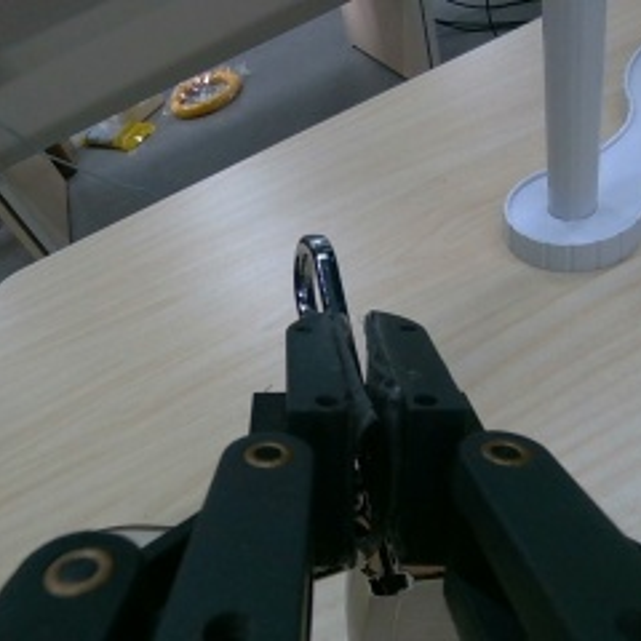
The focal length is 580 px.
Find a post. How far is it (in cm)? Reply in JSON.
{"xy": [578, 108], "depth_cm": 21.8}
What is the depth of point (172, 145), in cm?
209.5
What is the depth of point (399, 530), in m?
0.083
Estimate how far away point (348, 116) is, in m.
0.408
